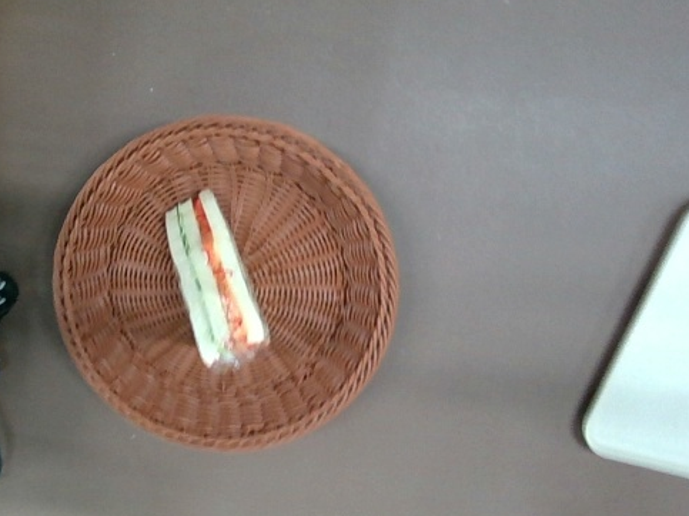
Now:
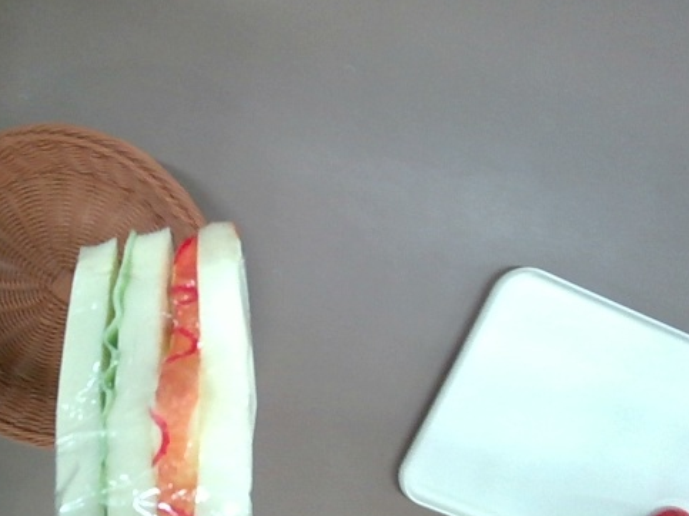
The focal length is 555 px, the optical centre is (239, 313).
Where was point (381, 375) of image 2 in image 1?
[556, 330]
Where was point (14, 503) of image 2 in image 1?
[188, 504]
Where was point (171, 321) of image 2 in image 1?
moved
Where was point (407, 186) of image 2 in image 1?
[578, 124]
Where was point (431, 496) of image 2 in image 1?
[616, 447]
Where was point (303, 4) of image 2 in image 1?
out of view
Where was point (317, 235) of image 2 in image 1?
[481, 193]
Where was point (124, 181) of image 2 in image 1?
[277, 166]
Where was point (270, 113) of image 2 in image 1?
[421, 67]
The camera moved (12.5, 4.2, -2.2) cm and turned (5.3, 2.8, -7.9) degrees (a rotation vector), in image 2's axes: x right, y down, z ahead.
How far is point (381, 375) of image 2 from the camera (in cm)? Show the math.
In image 1: (556, 330)
Lens distortion: small
Corrected for the turn = (556, 330) rotated by (-5.3, -2.8, 7.9) degrees = (515, 421)
Shift in x = 515 - 381 = 134 px
Pixels from centre = 515 - 239 = 276 px
Depth = (focal length * move right - pixels from centre * move ahead) / shift = (555 * 12.5 - 276 * (-2.2)) / 134 = (6937.5 - (-607.2)) / 134 = 7544.7 / 134 = 56.3 cm
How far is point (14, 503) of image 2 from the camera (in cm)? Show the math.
In image 1: (188, 504)
Lens distortion: small
Corrected for the turn = (188, 504) rotated by (-5.3, -2.8, 7.9) degrees = (128, 554)
Shift in x = 128 - 14 = 114 px
Pixels from centre = 128 - 239 = -111 px
Depth = (focal length * move right - pixels from centre * move ahead) / shift = (555 * 12.5 - (-111) * (-2.2)) / 114 = (6937.5 - 244.2) / 114 = 6693.3 / 114 = 58.7 cm
